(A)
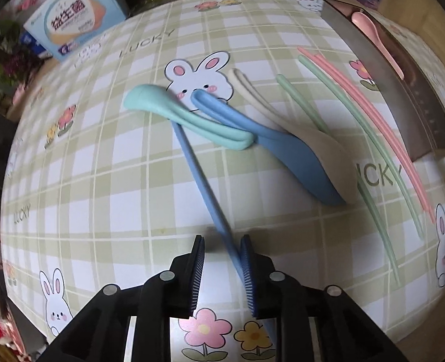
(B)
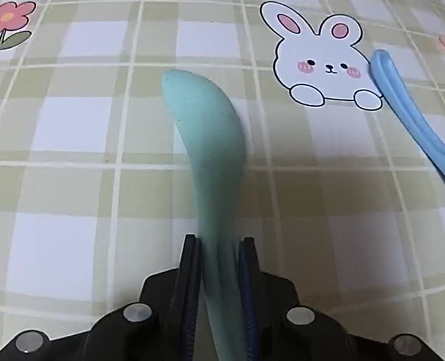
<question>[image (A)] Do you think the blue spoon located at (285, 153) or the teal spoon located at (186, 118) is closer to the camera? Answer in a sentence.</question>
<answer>The blue spoon is the nearer one.</answer>
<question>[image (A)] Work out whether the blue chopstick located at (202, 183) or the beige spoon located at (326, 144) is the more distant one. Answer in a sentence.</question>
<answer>I think the blue chopstick.</answer>
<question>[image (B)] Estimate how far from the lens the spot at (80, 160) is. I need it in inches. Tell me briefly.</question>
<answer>Somewhere near 5.7 in.</answer>
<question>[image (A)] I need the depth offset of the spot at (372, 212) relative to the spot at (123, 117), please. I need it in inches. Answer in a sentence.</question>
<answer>My estimate is -2.3 in.</answer>
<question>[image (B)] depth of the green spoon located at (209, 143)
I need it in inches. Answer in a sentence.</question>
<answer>I'd estimate 6.1 in.</answer>
